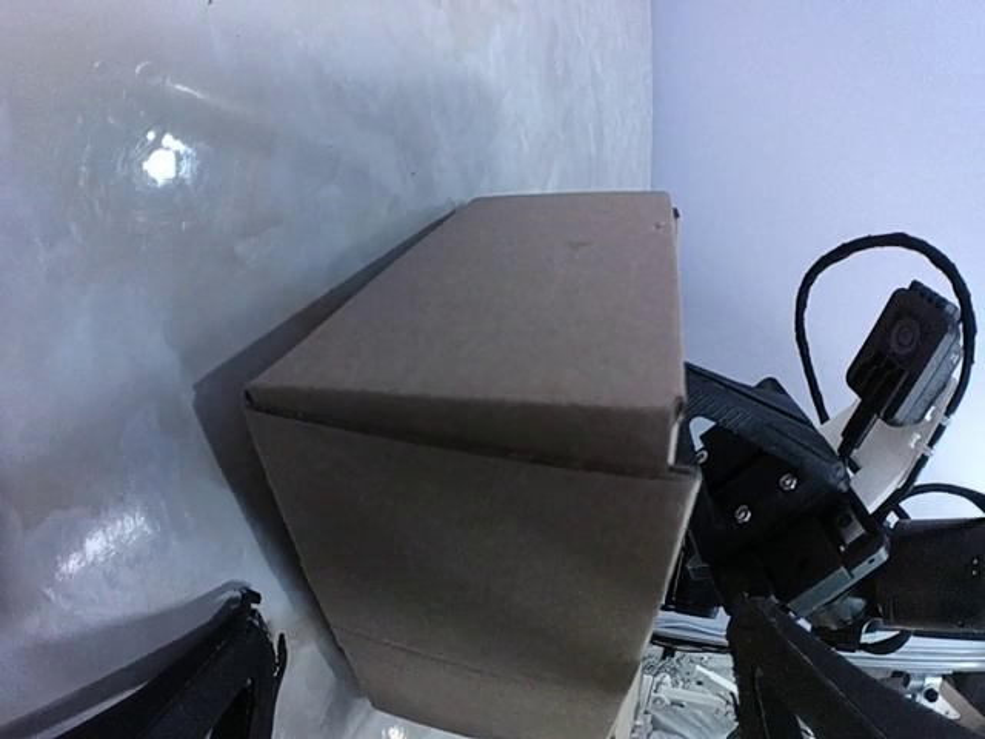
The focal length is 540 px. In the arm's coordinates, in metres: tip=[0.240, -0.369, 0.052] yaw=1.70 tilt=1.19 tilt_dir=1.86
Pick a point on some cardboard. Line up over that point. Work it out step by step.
Cardboard: at (467, 438)
Spot straight below the gripper: (500, 639)
Offset right in the image: about -0.014 m
Offset up in the image: about 0.049 m
Image right, in the arm's axes = (cos(yaw), sin(yaw)) = (cos(1.70), sin(1.70)) = (-0.129, 0.992)
Image up, in the arm's axes = (-sin(yaw), cos(yaw)) = (-0.992, -0.129)
Move = offset right * image right + offset up * image up = -0.014 * (-0.129, 0.992) + 0.049 * (-0.992, -0.129) = (-0.047, -0.020) m
Goal = tip + move = (0.240, -0.369) + (-0.047, -0.020) = (0.193, -0.389) m
Length of the move = sqrt((-0.047)^2 + (-0.020)^2) = 0.051 m
Lined up before moving (within 0.02 m)? 0.051 >= 0.02, so no
